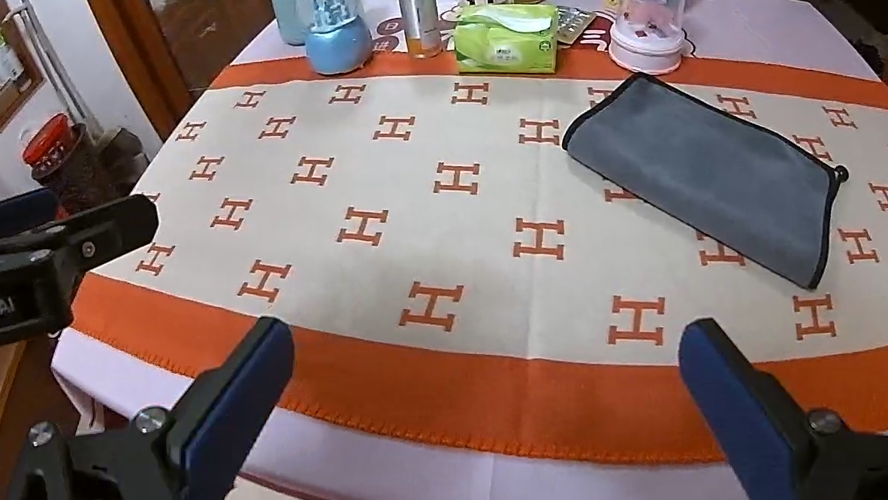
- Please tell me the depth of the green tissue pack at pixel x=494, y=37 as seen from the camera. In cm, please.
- 58cm
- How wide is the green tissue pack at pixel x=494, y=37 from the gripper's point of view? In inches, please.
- 5in
